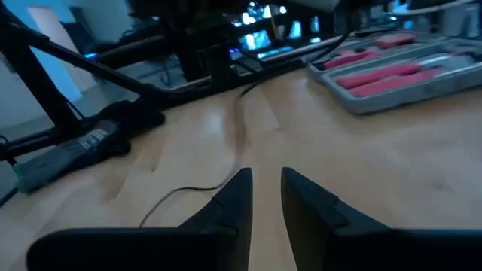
Query: How much reach is still needed along the approach axis to get level with the grey tool tray @ (453, 83), in centimetres? Leave out the unit.
Result: 18.3
Query: To get my fingers lined up with the grey tool tray @ (453, 83), which way and how far do I move sideways, in centimetres?
Result: right 22.6
Query: How far vertically does the grey tool tray @ (453, 83) sit from the gripper's forward line, in the gripper's own frame, in centimetres?
Result: up 1.5
